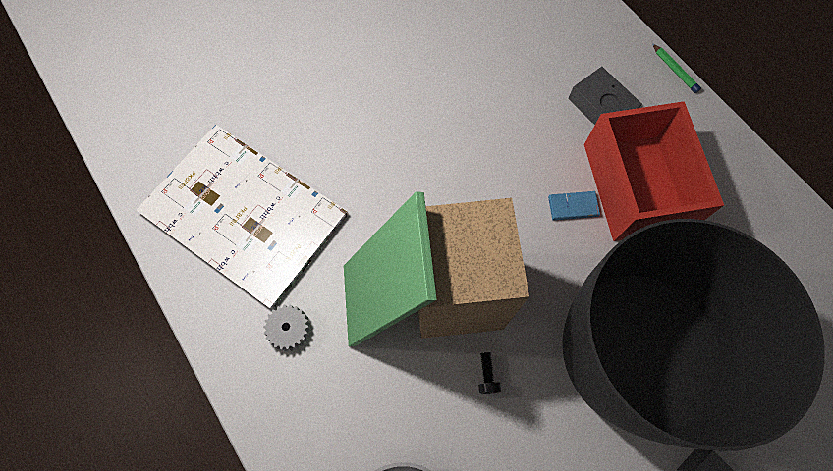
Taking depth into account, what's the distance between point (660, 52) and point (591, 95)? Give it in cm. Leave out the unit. 13.0
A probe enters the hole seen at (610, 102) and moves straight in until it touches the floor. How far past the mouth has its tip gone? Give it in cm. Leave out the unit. 0.4
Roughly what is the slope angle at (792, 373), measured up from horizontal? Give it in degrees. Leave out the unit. 88
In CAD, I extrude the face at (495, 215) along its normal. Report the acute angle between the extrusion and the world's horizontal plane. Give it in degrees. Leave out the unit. 90
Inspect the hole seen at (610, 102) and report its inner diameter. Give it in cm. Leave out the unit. 2.5
